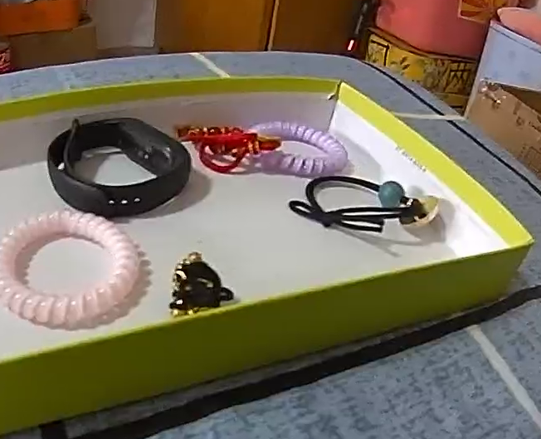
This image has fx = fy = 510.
Q1. Please estimate how far the point at 322,265 lies from the point at 529,13. Measure in centimetres. Reply in plain English.
A1. Roughly 99.1cm.

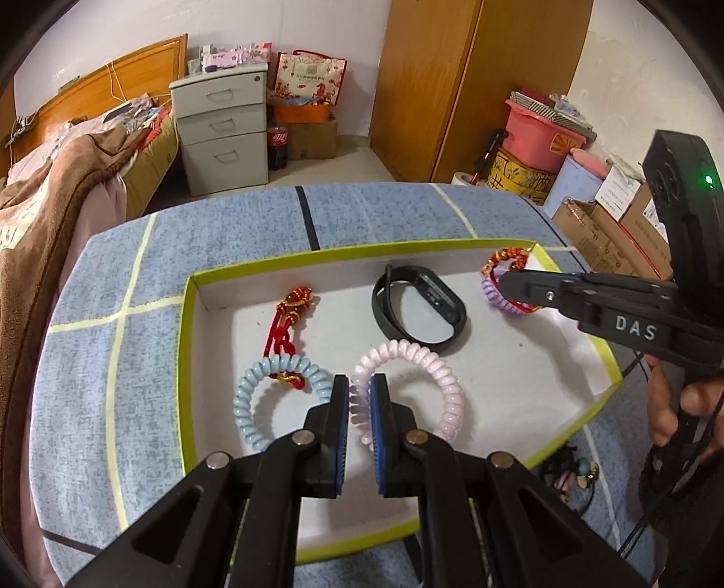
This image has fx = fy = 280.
Q2. Please estimate how far the point at 364,223 lies from the point at 455,391. Measure in centimetres. Reply in plain English.
A2. Roughly 16.4cm.

